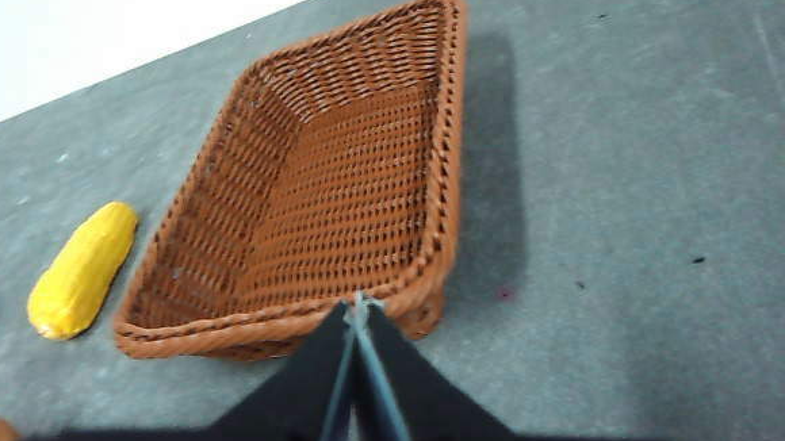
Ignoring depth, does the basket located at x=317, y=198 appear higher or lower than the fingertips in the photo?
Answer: higher
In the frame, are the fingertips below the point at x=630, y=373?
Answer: nope
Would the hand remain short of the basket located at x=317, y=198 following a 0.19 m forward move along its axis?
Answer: yep
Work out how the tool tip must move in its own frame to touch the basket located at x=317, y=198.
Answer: left 0.031 m, down 0.081 m and forward 0.279 m
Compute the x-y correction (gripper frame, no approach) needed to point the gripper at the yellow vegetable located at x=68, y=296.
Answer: left 0.205 m and down 0.148 m
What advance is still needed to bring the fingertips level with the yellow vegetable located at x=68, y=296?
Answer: 0.260 m
